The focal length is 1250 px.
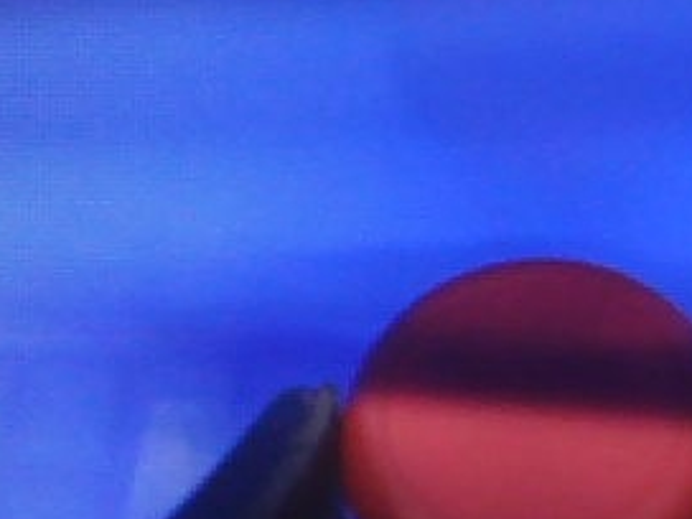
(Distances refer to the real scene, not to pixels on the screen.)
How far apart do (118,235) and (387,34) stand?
75mm

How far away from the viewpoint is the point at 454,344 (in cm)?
11.7

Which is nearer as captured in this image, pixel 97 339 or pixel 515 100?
pixel 515 100

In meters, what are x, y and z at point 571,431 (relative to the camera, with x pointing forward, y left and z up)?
(0.110, -0.020, -0.015)

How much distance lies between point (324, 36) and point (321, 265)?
0.199ft

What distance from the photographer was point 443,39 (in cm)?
13.2

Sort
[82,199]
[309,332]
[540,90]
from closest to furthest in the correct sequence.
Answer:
[540,90] → [82,199] → [309,332]

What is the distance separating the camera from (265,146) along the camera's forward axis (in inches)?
6.30

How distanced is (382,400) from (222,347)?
11.0 centimetres

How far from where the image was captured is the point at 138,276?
0.21 meters

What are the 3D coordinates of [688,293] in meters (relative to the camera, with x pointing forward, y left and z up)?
(0.177, -0.049, -0.005)

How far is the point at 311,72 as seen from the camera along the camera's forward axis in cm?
14.3

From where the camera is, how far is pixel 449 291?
122 mm

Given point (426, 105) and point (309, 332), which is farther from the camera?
point (309, 332)

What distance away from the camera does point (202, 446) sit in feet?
0.72

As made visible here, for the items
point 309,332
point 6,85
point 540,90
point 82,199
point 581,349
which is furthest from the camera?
point 309,332

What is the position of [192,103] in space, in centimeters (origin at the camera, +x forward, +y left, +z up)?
(15.4, 1.8, 1.9)

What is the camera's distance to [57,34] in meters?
0.14

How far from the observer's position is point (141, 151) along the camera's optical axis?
16.7cm

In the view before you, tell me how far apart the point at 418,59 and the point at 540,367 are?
0.04 metres

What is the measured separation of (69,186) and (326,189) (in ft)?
0.12

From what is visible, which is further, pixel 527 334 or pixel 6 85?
pixel 6 85
